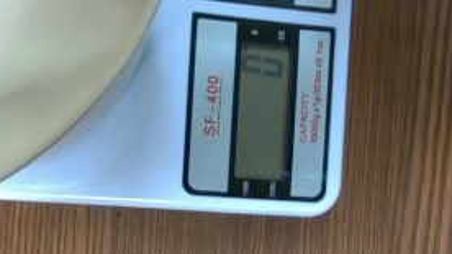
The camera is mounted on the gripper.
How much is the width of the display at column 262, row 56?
Just about 0.019 m.

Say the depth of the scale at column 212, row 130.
Maybe 0.201 m.

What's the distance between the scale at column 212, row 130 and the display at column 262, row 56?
~0.034 m

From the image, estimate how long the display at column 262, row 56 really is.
0.051 m end to end.

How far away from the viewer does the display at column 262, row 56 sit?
About 0.202 m.

